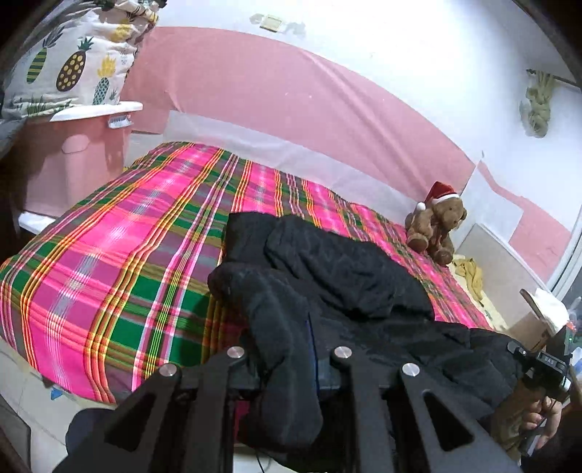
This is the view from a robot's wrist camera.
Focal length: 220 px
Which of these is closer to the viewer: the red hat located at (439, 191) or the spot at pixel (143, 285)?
The spot at pixel (143, 285)
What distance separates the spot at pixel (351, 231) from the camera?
0.821 meters
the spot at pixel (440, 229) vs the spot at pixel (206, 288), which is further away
The spot at pixel (440, 229)
